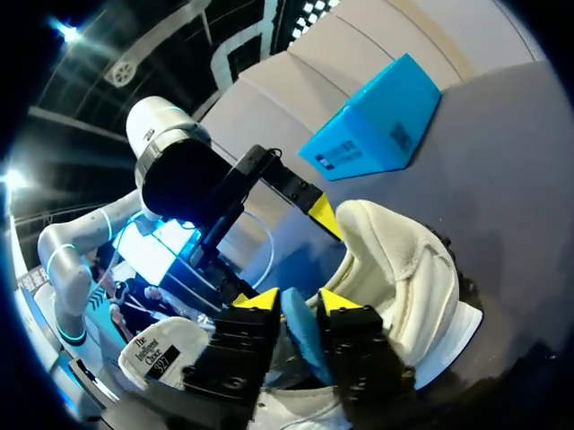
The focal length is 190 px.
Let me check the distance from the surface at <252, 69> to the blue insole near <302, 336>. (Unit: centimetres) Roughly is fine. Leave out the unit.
213
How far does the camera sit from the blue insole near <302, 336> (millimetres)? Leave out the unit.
80
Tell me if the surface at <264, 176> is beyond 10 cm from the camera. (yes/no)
yes
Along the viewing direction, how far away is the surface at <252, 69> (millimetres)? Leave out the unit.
1416
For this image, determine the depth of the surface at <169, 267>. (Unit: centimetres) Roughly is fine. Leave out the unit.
144
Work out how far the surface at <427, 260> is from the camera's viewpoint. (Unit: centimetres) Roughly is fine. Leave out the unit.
7
